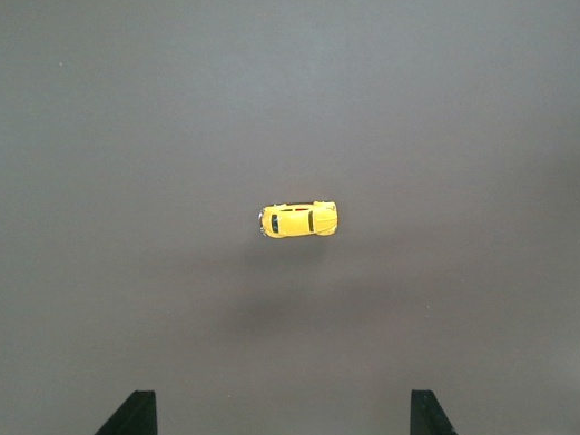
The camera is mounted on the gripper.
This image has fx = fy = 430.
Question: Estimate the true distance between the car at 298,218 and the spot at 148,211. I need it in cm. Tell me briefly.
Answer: The estimated distance from the spot at 148,211 to the car at 298,218 is 21.8 centimeters.

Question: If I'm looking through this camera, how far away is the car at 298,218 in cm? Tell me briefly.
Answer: Looking through the camera, the car at 298,218 is about 58.9 centimeters away.

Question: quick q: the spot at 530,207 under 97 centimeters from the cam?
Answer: Yes.

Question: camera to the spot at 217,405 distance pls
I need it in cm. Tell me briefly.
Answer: The spot at 217,405 lies at roughly 68.3 centimeters from the camera.

